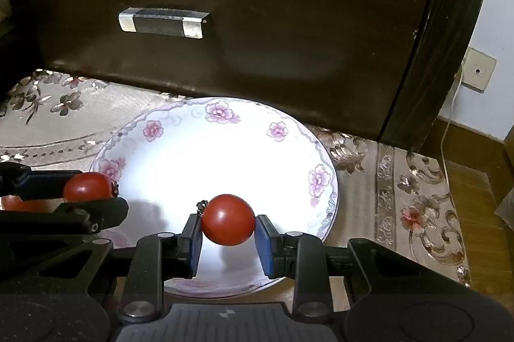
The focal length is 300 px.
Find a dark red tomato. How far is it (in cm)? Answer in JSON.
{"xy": [227, 217], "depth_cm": 13.7}
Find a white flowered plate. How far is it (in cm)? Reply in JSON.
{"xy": [183, 153], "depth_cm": 25.1}
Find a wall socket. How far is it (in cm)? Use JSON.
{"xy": [478, 65], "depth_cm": 47.2}
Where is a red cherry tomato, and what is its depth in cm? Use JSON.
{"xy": [11, 202], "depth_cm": 17.0}
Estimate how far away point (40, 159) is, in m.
0.253
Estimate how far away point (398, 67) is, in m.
0.216
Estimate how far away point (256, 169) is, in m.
0.239
